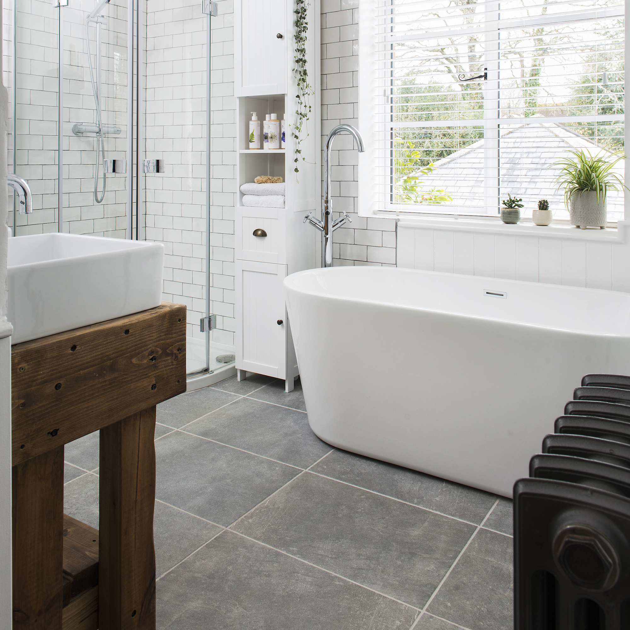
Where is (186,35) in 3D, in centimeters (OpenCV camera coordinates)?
(-74, -160, 344)

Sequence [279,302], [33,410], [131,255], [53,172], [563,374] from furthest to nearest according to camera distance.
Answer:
[279,302], [53,172], [563,374], [131,255], [33,410]

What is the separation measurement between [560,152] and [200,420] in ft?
7.69

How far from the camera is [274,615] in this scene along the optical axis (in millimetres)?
1751

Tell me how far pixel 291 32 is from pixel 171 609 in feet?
9.45

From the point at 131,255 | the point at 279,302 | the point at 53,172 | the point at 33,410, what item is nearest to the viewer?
the point at 33,410

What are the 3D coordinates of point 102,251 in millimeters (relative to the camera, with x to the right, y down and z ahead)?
(-557, -165, 1568)

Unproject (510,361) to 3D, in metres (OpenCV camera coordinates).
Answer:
(0.71, 0.17, 2.20)

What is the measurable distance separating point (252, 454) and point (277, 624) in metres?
1.08

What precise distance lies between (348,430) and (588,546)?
212 centimetres

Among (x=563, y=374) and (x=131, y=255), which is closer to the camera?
(x=131, y=255)

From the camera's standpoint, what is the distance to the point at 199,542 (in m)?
2.10

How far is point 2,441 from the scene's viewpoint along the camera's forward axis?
0.89 metres

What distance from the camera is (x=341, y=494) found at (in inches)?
95.3

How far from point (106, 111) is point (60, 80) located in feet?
0.83

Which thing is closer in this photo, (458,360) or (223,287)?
(458,360)

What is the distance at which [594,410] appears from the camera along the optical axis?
1033 mm

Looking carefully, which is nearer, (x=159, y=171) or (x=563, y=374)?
(x=563, y=374)

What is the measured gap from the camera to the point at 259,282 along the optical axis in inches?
140

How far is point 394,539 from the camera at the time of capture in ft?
6.95

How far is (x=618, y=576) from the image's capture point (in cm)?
63

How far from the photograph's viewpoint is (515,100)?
3.22 meters

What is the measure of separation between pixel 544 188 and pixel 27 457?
9.52 ft
